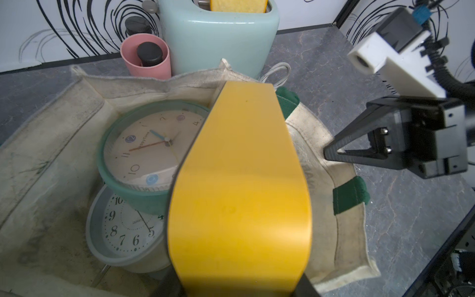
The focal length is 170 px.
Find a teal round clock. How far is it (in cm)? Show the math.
Position in the image: (146, 142)
Endpoints: (123, 198), (166, 100)
Size in pixels = √((166 - 123)² + (198 - 100)²) = 107 px
Real size ≈ 9.3 cm
Depth = focal length · real size / size in pixels = 170 · 9.3 / 107 = 14.8 cm
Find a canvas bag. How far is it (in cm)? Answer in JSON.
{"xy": [50, 178], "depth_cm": 12.9}
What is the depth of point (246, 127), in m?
0.08
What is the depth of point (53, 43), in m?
0.36
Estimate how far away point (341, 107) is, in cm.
50.1
